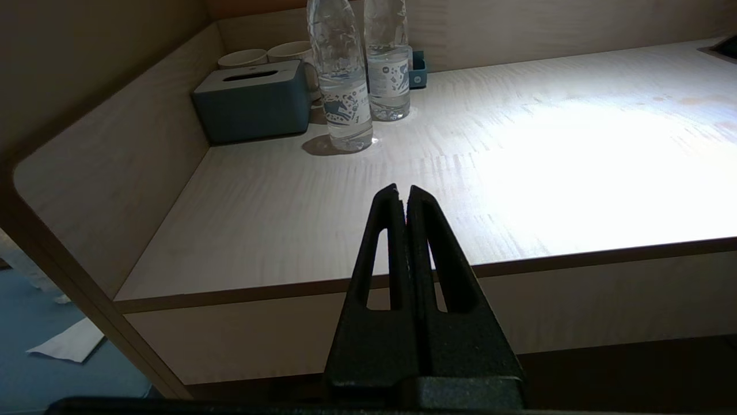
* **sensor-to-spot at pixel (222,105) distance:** 56.4 centimeters
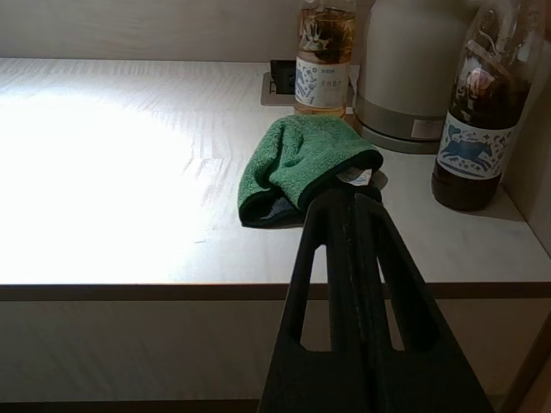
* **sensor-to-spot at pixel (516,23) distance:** 35.5 centimeters
